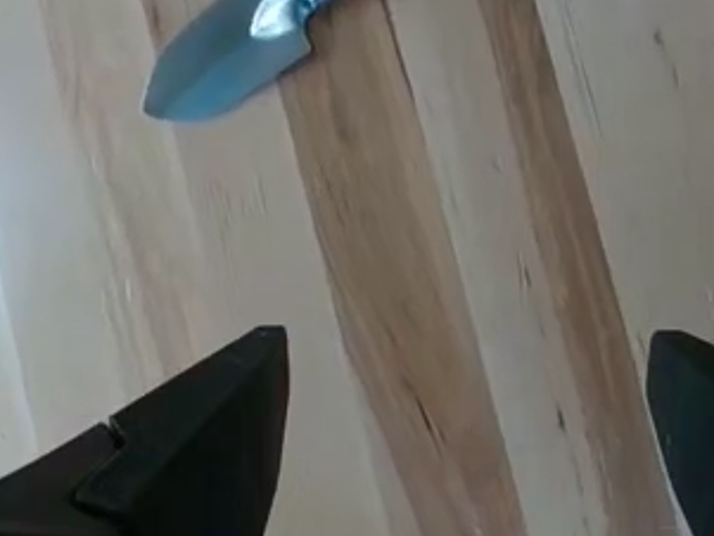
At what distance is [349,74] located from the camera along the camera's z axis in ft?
0.823

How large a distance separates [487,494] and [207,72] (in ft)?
0.554

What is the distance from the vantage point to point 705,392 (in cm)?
8.7

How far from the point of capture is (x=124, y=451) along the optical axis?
7.3 centimetres

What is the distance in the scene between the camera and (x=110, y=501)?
0.212 ft

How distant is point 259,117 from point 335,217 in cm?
4.4

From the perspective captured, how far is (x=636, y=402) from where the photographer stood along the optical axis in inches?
8.76

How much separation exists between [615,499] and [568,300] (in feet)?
0.199

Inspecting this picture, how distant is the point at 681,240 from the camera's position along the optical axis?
0.216 meters

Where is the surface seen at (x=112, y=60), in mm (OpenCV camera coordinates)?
(-90, -77, 285)

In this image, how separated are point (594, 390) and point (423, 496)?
0.065m

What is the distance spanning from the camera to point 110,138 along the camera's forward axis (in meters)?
0.287

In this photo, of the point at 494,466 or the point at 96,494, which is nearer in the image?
the point at 96,494

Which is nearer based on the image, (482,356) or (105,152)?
(482,356)

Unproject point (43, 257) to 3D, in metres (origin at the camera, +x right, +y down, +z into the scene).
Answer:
(-0.119, -0.004, 0.301)

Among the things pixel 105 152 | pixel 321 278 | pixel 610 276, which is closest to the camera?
pixel 610 276

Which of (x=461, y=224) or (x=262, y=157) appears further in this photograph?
(x=262, y=157)

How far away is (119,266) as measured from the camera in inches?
11.33

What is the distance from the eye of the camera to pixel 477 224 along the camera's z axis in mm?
238

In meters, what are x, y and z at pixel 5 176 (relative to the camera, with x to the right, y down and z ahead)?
(-0.137, -0.036, 0.306)

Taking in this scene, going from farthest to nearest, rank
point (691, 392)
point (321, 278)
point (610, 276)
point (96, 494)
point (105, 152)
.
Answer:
point (105, 152), point (321, 278), point (610, 276), point (691, 392), point (96, 494)

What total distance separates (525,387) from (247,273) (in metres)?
0.101

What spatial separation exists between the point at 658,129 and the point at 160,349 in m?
0.185
